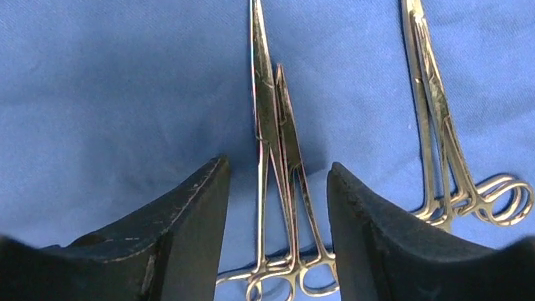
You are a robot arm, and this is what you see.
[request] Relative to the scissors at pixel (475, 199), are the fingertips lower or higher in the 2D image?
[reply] higher
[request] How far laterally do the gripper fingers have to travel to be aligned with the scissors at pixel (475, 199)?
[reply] 3 in right
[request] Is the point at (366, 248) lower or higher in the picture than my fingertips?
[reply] lower
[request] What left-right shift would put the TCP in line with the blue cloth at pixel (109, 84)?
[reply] 2 in left
